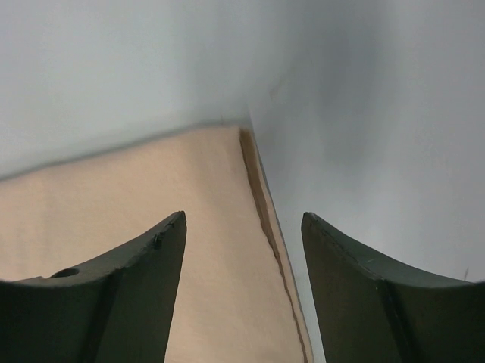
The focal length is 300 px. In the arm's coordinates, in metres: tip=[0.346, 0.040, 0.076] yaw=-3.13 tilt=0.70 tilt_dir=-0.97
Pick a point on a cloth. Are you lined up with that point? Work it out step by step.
Cloth: at (114, 219)
Going straight down, the gripper lands at: (281, 183)
Gap right in the image ~ -0.164 m
Gap up in the image ~ -0.058 m
Image right, in the arm's axes = (cos(yaw), sin(yaw)) = (cos(-3.13), sin(-3.13)) = (-1.000, -0.012)
Image up, in the arm's axes = (-sin(yaw), cos(yaw)) = (0.012, -1.000)
Move = gap right * image right + gap up * image up = -0.164 * (-1.000, -0.012) + (-0.058) * (0.012, -1.000) = (0.163, 0.060) m
Target = tip + move = (0.346, 0.040) + (0.163, 0.060) = (0.509, 0.100) m
Length of the move = sqrt(0.163**2 + 0.060**2) = 0.174 m
Lined up (within 0.02 m)? 0.174 >= 0.02, so no
